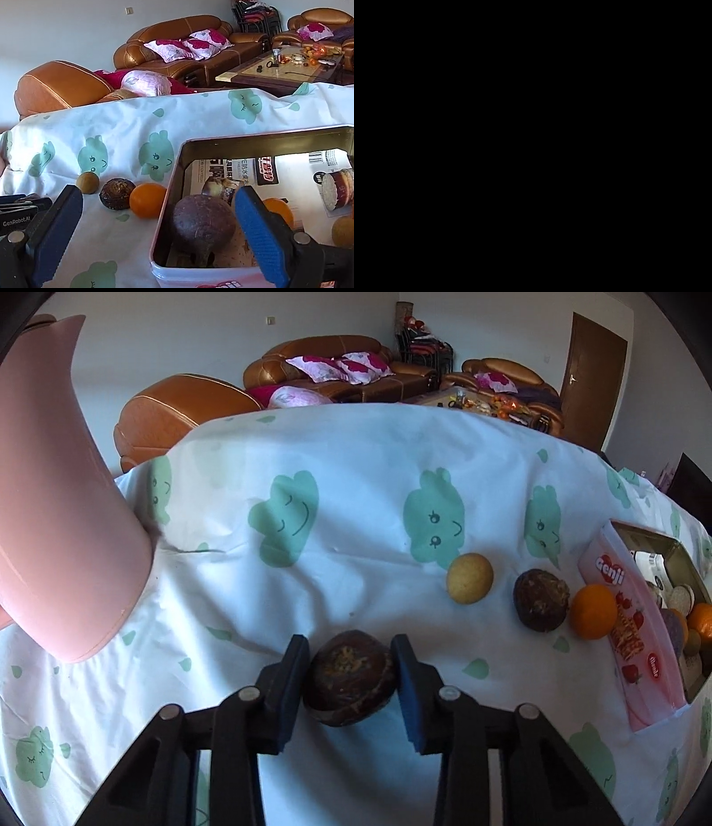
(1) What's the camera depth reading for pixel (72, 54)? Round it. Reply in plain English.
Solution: Somewhere near 87 inches.
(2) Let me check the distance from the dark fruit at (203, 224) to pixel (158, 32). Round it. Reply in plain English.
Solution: Around 112 inches.
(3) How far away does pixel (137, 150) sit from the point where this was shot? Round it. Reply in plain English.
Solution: I'd estimate 12 inches.
